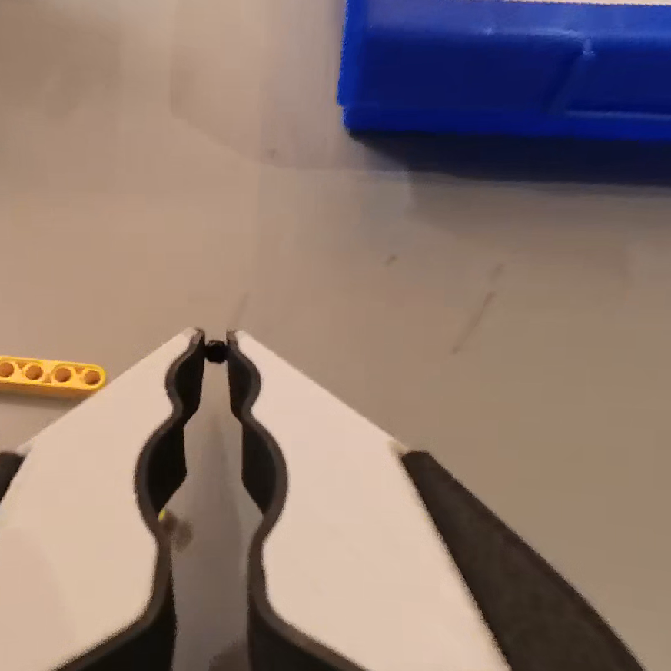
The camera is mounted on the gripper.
| depth to point [308, 546] | 3.1 in |
| estimated depth of point [223, 164] | 8.4 in |
| point [644, 654] observed depth | 6.2 in |
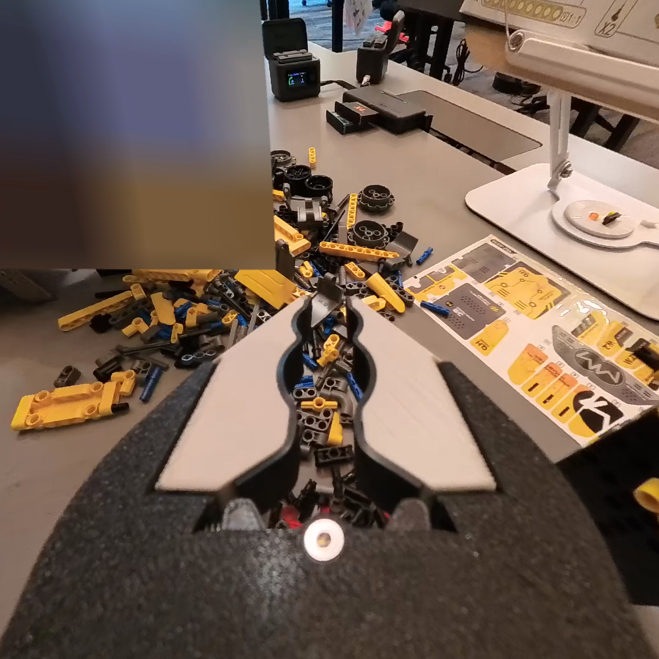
| depth to point [464, 55] | 63.1 in |
| estimated depth of point [36, 277] | 9.9 in |
| point [488, 499] observed depth | 2.4 in |
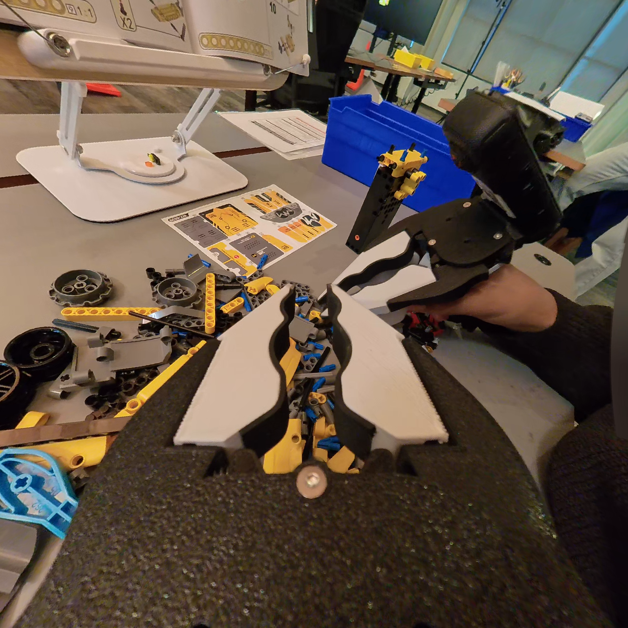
| depth to point [310, 416] | 7.6 in |
| estimated depth of point [134, 268] | 9.8 in |
| point [373, 33] observed depth | 190.9 in |
